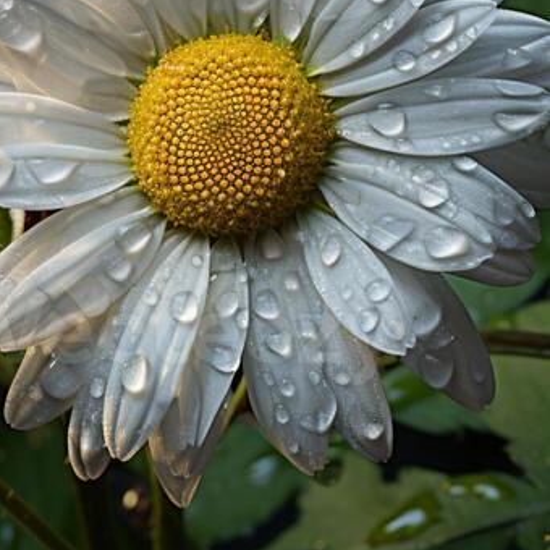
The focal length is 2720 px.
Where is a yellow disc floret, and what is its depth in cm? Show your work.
Pixel: (228, 135)
Endpoints: (156, 206), (300, 65)
Apparent size = sqrt((300 - 156)**2 + (206 - 65)**2) = 202 px
Real size ~ 1.8 cm
Distance = focal length * real size / apparent size = 2720 * 1.8 / 202 = 24.2 cm
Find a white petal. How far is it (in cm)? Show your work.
Pixel: (288, 353)
Endpoints: (272, 233), (304, 473)
Apparent size = sqrt((304 - 272)**2 + (473 - 233)**2) = 242 px
Real size ~ 2.0 cm
Distance = focal length * real size / apparent size = 2720 * 2.0 / 242 = 22.5 cm
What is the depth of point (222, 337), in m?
0.232
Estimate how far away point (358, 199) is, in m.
0.236
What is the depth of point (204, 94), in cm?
24.1
